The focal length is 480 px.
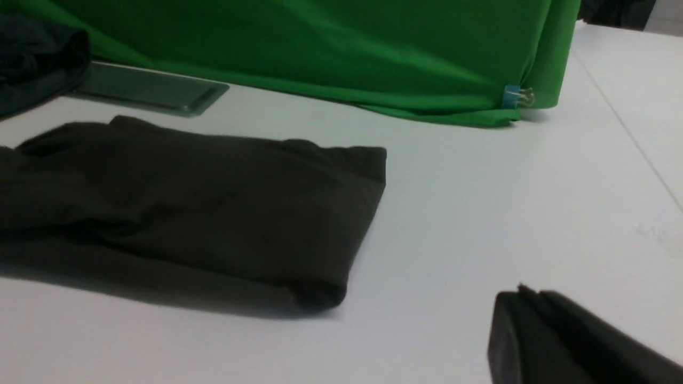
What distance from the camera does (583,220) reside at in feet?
1.606

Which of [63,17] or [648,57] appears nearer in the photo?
[63,17]

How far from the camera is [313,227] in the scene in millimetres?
370

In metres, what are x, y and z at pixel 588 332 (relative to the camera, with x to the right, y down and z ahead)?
(0.044, 0.024, 0.090)

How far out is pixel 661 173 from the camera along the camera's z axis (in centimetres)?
58.9

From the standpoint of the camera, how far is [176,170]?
41.3 centimetres

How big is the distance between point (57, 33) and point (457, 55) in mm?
545

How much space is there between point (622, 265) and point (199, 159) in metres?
0.389

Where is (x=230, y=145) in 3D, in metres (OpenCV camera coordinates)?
(-0.115, -0.052, 0.460)

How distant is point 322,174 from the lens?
0.436 metres

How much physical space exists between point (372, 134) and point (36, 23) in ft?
1.524

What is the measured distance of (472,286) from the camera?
1.275 feet

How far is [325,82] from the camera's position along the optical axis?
2.232 feet

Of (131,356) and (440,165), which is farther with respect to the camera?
(440,165)

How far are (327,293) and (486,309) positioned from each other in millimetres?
125

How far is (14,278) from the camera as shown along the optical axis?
0.344 m

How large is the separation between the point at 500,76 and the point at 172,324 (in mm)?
520

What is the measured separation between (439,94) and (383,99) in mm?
78

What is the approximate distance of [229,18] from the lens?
652mm

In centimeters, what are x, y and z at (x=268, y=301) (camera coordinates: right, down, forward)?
(-5.9, 7.1, 34.3)

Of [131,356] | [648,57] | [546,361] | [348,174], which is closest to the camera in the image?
[546,361]

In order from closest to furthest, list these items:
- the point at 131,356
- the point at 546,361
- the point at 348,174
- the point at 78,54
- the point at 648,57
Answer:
1. the point at 546,361
2. the point at 131,356
3. the point at 348,174
4. the point at 78,54
5. the point at 648,57

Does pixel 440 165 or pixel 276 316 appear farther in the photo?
pixel 440 165
